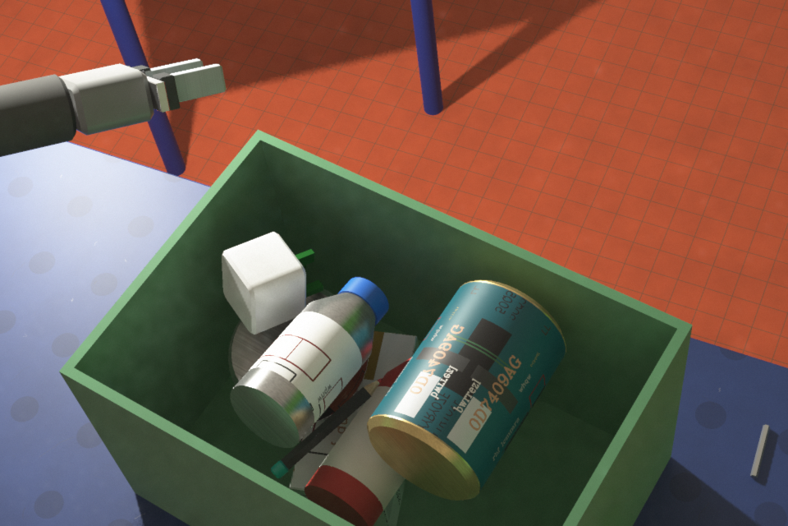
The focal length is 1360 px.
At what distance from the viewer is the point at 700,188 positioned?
184.6 centimetres

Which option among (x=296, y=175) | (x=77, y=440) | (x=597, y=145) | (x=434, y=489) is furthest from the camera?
(x=597, y=145)

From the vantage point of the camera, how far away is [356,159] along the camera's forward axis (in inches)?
76.01

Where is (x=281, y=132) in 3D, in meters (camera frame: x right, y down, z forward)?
(-0.162, -0.188, 1.972)

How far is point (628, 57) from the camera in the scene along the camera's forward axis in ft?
6.512

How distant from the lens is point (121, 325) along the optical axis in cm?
81.0

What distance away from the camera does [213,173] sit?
1.943 meters

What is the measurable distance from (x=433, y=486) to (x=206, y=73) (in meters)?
0.325

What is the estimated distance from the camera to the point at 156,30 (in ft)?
6.918

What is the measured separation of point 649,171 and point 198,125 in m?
0.653

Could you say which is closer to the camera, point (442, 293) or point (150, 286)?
point (150, 286)

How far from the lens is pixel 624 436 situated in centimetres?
72.6

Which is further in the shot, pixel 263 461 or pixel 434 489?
pixel 263 461

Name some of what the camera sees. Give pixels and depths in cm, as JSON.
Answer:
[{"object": "pencil", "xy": [324, 430], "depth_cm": 81.8}, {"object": "plug", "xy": [267, 282], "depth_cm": 81.6}]

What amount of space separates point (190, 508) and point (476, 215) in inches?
41.04

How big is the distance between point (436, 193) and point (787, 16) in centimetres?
59.4

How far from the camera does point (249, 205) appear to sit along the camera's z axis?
887 millimetres

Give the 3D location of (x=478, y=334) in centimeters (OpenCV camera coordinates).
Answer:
(4.8, 4.0, 76.6)
